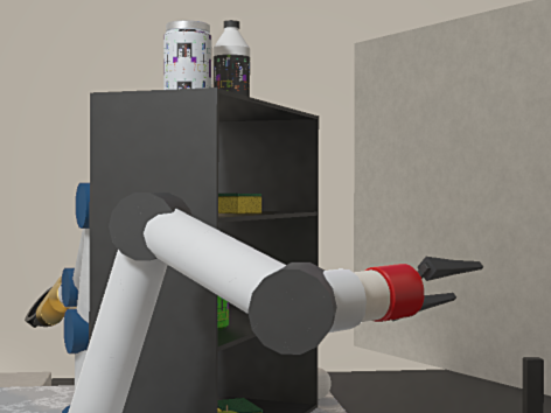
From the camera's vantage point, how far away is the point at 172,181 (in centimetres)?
133.0

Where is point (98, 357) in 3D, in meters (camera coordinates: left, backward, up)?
(0.225, -1.129, -0.192)

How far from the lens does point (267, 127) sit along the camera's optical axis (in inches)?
70.65

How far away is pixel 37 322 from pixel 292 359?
0.568m

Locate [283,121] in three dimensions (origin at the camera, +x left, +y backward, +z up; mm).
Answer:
(-15, -1783, 171)

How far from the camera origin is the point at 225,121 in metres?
1.827

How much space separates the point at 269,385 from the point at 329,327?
0.956m

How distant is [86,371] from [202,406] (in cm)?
23.9

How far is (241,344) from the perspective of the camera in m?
1.821

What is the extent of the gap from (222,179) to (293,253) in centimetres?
21.8

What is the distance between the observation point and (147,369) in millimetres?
1348

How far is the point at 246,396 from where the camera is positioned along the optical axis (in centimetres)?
181.8

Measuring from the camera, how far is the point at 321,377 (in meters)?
1.815

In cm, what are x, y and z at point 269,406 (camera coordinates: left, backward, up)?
(1.3, -174.9, -39.5)

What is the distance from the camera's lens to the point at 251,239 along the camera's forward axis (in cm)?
181.0

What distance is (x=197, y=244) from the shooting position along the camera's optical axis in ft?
3.360
